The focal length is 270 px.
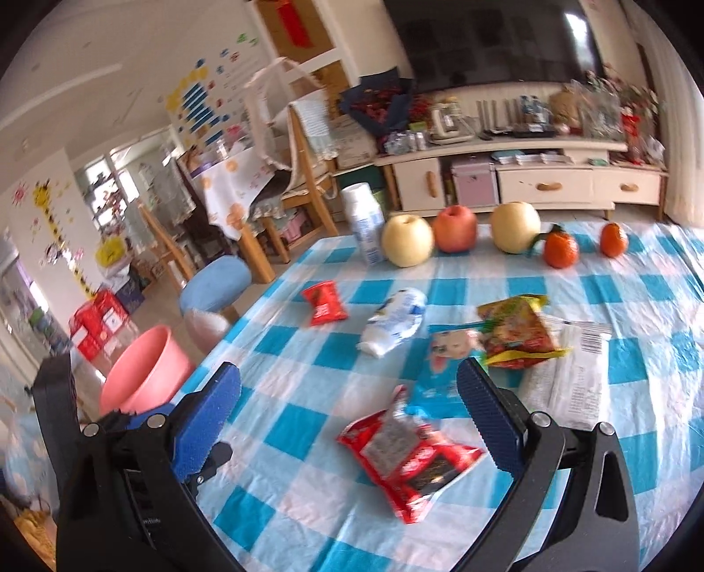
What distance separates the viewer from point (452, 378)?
213mm

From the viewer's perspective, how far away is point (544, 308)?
25.8 cm

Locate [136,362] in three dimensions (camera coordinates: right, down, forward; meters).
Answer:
(-0.453, 0.162, 0.431)

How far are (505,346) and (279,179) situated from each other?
1576 millimetres

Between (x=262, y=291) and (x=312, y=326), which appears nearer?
(x=312, y=326)

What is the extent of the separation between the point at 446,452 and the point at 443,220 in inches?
12.85

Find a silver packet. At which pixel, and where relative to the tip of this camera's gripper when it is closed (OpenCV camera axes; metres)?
[568, 379], offset (0.187, 0.042, 0.033)

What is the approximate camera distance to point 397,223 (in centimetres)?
39.6

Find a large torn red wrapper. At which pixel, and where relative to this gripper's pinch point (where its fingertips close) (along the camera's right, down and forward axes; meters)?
(409, 458), offset (0.046, 0.093, 0.041)

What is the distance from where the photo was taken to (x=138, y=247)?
5.286 feet

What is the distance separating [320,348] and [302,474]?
0.17 metres

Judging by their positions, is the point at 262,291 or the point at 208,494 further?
the point at 262,291

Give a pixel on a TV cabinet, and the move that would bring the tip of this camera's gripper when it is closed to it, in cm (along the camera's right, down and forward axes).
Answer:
(528, 176), offset (89.6, -58.5, 90.7)

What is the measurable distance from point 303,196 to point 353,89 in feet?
2.40

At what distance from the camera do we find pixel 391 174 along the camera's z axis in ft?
4.57

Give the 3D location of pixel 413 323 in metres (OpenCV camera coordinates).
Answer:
(0.073, 0.040, 0.294)

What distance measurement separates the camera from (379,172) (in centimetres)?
144.6

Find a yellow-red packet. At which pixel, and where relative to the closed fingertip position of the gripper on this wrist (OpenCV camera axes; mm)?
(517, 330), offset (157, 4, 84)

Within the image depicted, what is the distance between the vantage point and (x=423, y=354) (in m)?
0.28

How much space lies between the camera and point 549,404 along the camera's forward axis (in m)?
0.16

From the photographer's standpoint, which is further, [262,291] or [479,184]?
[262,291]
